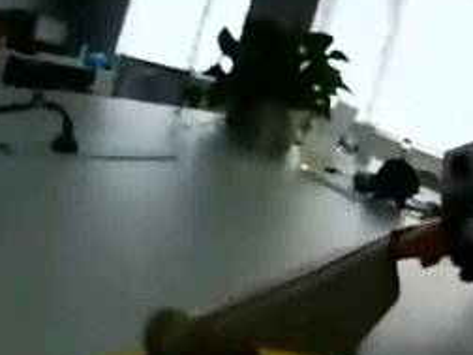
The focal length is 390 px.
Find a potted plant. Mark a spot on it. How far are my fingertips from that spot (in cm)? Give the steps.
Where the fingertips would meet: pixel (199, 334), depth ≈ 12.4 cm
Potted plant: pixel (276, 77), depth ≈ 100.5 cm
Forward = object depth − fingertip depth = 100.5 − 12.4 = 88.1 cm
Right of the fingertips ≈ 18.8 cm
Down from the fingertips ≈ -32.7 cm
Straight-line distance = √(forward² + right² + down²) = √(88.1² + 18.8² + (-32.7)²) = 95.8 cm
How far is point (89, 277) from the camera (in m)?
0.248
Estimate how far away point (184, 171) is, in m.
0.586
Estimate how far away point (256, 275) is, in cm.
32.3
